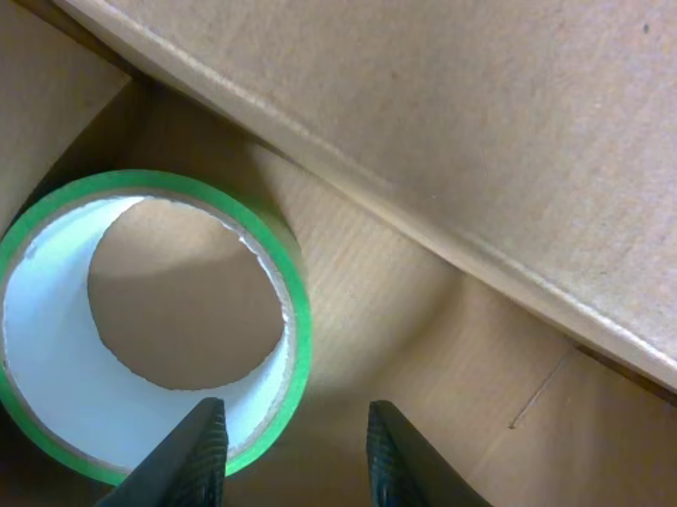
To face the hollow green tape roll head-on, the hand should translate 79mm to the left and 4mm up.
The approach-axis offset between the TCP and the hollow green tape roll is 47mm.
